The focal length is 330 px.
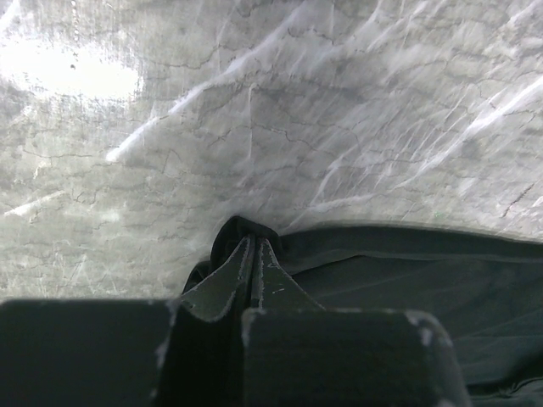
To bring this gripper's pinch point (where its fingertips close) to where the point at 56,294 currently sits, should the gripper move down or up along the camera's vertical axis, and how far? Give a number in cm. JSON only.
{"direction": "down", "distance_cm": 2.4}

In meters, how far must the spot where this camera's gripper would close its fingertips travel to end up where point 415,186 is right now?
0.08

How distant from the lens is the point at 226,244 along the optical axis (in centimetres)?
15.3

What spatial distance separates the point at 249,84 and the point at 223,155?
28 mm

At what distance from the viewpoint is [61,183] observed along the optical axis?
0.12 meters

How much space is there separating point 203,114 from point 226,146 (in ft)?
0.05

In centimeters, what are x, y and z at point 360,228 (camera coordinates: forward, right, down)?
(16.5, 4.5, 1.1)

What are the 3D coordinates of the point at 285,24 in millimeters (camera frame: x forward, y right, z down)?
(100, 5, -55)

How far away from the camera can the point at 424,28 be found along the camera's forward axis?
0.353ft

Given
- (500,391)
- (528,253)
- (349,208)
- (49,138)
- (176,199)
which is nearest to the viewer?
(49,138)

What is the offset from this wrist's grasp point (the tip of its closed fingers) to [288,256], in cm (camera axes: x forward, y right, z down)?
(1.4, 1.5, 0.7)

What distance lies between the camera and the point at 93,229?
13.5 cm

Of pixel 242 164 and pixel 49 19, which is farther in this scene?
pixel 242 164

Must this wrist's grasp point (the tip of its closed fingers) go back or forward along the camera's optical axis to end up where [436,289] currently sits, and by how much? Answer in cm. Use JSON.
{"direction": "forward", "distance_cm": 6.6}

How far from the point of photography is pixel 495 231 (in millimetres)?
185

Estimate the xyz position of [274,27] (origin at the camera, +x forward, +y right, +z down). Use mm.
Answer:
(100, 1, -54)

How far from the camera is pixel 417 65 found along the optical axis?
11.5 cm

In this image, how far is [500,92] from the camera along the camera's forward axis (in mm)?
128

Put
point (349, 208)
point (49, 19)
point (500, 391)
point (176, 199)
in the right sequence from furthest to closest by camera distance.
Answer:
point (500, 391)
point (349, 208)
point (176, 199)
point (49, 19)

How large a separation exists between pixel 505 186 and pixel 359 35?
11.4cm

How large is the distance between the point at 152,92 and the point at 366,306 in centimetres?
17.7

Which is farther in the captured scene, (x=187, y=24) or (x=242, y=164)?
(x=242, y=164)

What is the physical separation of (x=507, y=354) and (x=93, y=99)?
1.309 feet

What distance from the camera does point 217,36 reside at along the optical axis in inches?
3.87

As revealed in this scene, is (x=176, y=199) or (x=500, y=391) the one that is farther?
(x=500, y=391)

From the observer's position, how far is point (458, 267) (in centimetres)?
20.4
